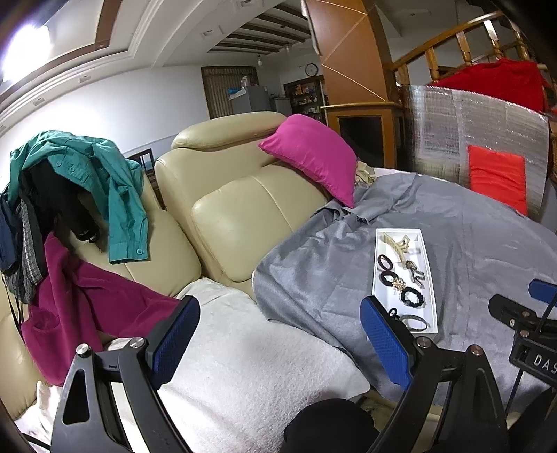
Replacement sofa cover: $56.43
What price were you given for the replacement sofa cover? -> $56.43
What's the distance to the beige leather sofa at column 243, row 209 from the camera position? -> The distance between the lens and the beige leather sofa at column 243, row 209 is 63.2 cm.
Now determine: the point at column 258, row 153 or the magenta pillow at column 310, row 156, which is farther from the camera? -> Of the point at column 258, row 153 and the magenta pillow at column 310, row 156, the one farther from the camera is the point at column 258, row 153.
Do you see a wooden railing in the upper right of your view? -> Yes, there is one.
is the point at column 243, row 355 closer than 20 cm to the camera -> No.
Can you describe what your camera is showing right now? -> A living space with a beige leather sofa holding clothes and a bright pink cushion, beside a grey-covered surface with a white tray of small items, and black gripper parts along the bottom edge.
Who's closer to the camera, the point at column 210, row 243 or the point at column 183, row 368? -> In the comparison between the point at column 210, row 243 and the point at column 183, row 368, the closer to the camera is the point at column 183, row 368.
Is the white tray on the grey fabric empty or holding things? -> Holding several small items
